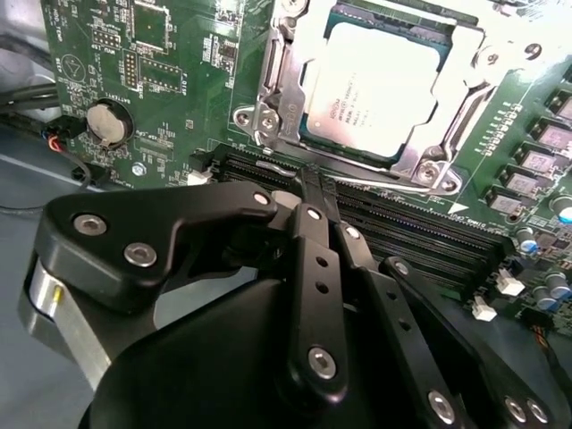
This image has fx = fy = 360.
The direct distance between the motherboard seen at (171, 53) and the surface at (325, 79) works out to 6.8 cm.
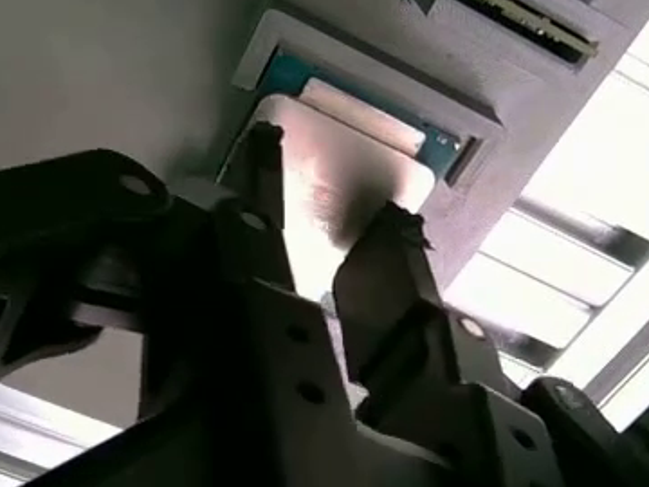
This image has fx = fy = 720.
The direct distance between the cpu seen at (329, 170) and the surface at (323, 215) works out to 1.1 cm.
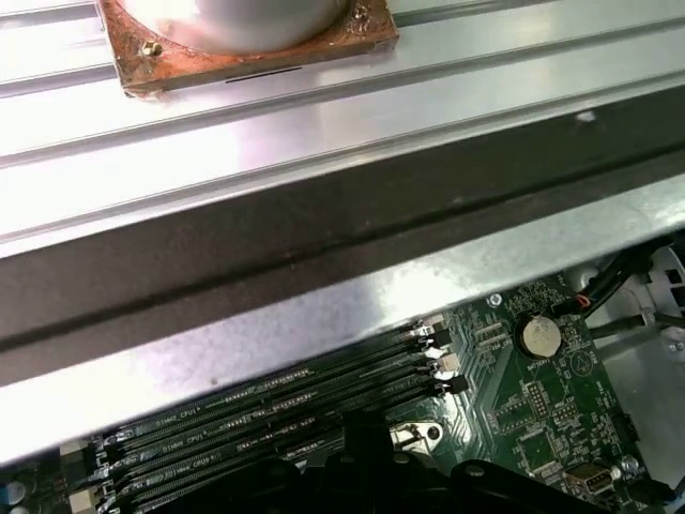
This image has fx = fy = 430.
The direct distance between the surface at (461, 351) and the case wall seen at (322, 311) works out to 17.1 cm.
